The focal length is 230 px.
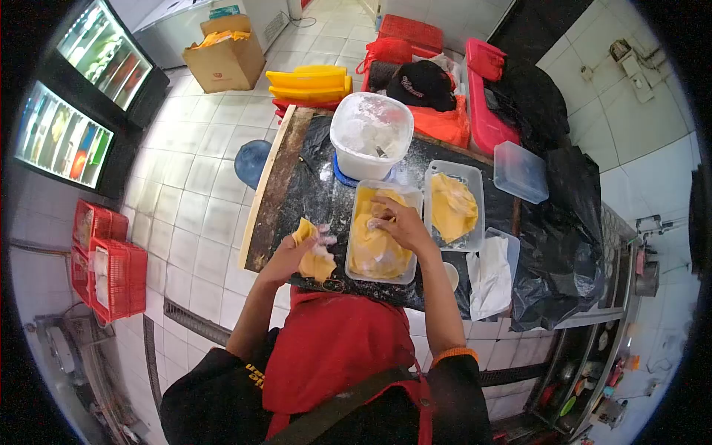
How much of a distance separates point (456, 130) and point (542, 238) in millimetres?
487

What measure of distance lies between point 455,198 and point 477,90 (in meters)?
0.497

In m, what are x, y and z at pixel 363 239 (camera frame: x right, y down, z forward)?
(0.012, 0.039, 0.513)

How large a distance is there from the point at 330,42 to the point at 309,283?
83.56 inches

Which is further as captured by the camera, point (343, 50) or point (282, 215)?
point (343, 50)

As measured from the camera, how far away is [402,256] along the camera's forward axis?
1.855 feet

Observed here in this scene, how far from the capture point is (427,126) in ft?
2.269

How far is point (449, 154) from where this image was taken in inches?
25.08

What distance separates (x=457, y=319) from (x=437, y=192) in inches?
13.46

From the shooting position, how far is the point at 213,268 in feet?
4.519

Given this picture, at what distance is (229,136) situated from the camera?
1.446 meters

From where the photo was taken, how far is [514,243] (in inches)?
23.94

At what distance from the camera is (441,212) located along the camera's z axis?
590 millimetres

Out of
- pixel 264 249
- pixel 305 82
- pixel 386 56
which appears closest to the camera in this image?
pixel 264 249

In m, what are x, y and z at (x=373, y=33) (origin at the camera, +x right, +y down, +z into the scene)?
(0.157, -1.954, 1.774)

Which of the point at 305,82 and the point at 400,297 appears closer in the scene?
the point at 400,297

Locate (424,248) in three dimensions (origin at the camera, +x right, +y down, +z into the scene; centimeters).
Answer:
(12.5, 5.0, 41.7)

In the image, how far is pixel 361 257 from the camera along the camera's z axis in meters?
0.534

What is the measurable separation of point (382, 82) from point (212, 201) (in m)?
1.342

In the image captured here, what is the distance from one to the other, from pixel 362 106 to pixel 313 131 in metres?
0.197

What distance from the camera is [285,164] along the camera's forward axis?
23.65 inches

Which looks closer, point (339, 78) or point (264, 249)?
point (264, 249)

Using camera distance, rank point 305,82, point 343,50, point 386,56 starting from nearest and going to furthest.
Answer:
point 305,82 < point 386,56 < point 343,50
